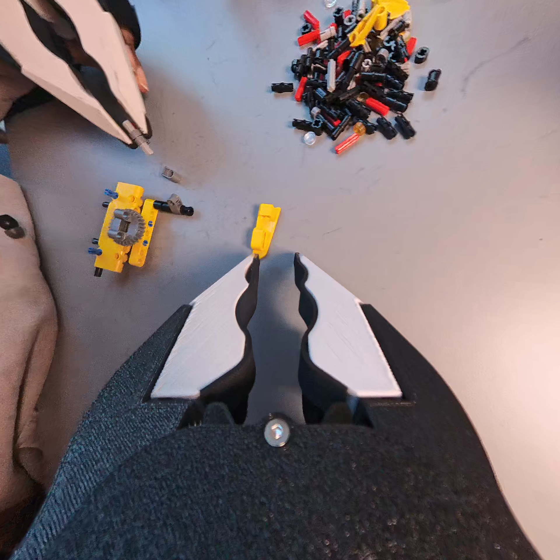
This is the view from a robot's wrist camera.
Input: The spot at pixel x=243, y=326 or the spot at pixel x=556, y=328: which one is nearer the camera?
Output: The spot at pixel x=243, y=326.
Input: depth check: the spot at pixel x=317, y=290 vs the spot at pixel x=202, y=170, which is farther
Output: The spot at pixel x=202, y=170.
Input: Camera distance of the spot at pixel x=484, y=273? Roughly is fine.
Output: About 5 inches.
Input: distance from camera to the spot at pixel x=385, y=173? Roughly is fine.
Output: About 6 inches.
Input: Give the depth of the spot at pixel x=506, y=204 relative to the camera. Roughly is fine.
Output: About 5 inches.
